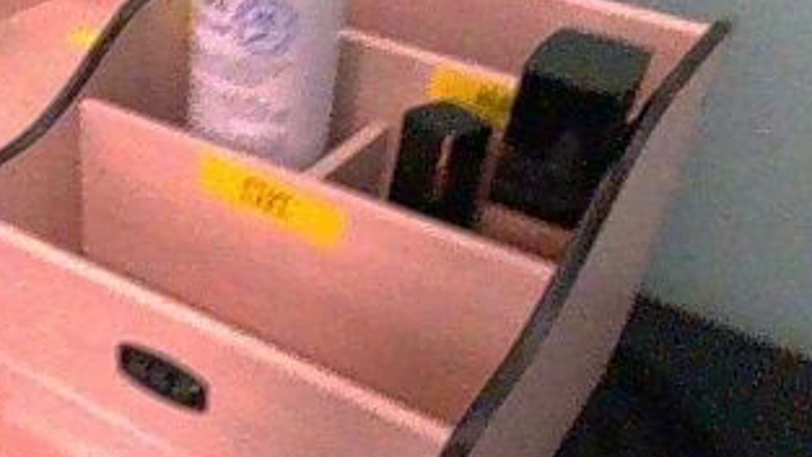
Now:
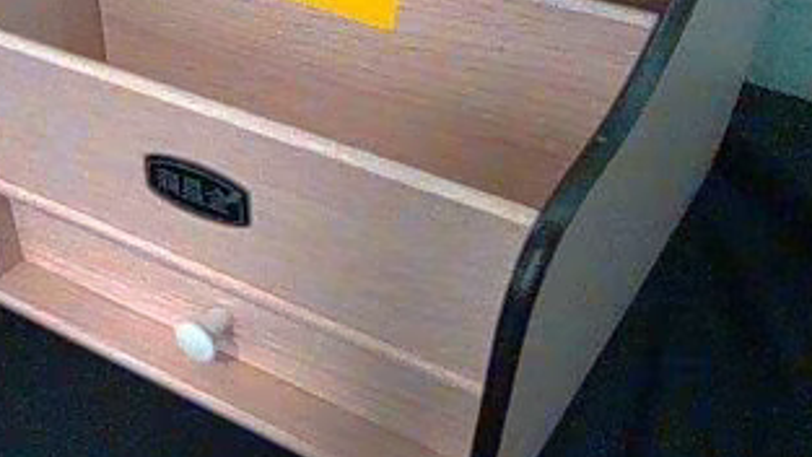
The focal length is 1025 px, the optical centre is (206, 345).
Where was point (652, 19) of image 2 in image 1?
[551, 268]
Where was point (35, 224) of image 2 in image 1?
[9, 386]
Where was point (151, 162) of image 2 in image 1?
[124, 349]
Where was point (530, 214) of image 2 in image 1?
[445, 430]
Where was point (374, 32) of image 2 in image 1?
[321, 252]
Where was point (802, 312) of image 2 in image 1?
out of view
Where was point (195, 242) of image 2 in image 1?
[156, 420]
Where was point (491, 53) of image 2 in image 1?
[419, 280]
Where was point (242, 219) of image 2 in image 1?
[200, 406]
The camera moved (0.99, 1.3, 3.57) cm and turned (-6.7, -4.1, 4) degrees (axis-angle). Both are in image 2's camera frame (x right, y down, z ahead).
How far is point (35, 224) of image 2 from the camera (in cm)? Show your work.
Same point in image 1: (9, 386)
Lens distortion: small
Corrected for the turn = (9, 386) rotated by (6.7, 4.1, -4) degrees = (83, 277)
Disparity in y = 277 − 224 = 53 px
Pixels from centre = 277 − 345 = -68 px
Depth = (focal length × move down − pixels from centre × move ahead) / disparity = (1025 × 1.3 − (-68) × 3.57) / 53 = (1332.5 − (-242.76)) / 53 = 1575.26 / 53 = 29.7 cm
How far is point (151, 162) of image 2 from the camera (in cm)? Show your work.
Same point in image 1: (124, 349)
Lens distortion: small
Corrected for the turn = (124, 349) rotated by (6.7, 4.1, -4) degrees = (194, 232)
Disparity in y = 232 − 162 = 70 px
Pixels from centre = 232 − 345 = -113 px
Depth = (focal length × move down − pixels from centre × move ahead) / disparity = (1025 × 1.3 − (-113) × 3.57) / 70 = (1332.5 − (-403.41)) / 70 = 1735.91 / 70 = 24.8 cm
